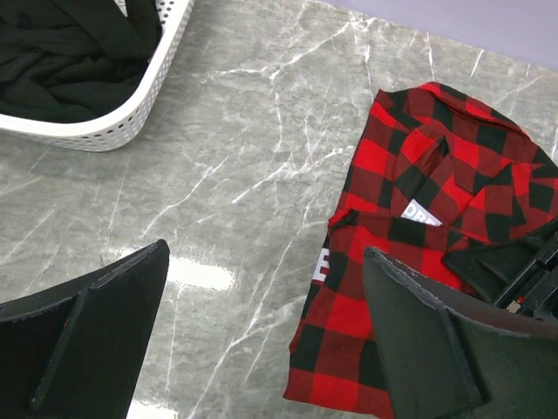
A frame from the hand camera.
<question>Is the red-and-black flannel shirt @ (409, 174) out past 200 millimetres from the camera? Return a boolean.</question>
<answer>true</answer>
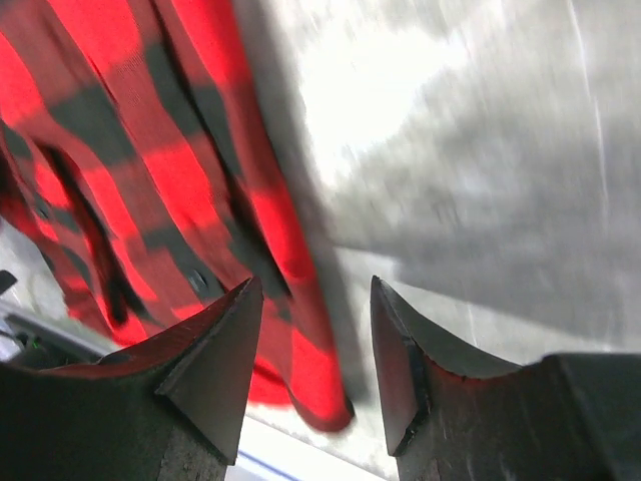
<question>Is the checked fabric @ (120, 150) out past 80 millimetres from the camera? Return a boolean.</question>
<answer>true</answer>
